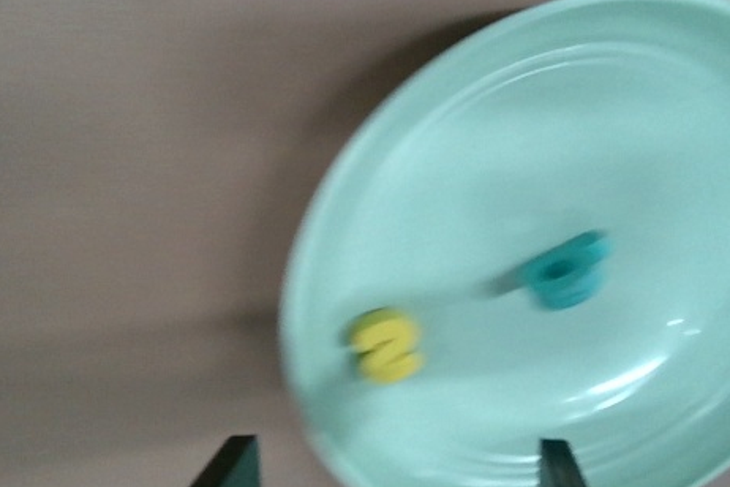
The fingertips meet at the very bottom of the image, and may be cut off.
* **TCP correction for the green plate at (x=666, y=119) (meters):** right by 0.084, then up by 0.095
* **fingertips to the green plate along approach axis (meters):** 0.045
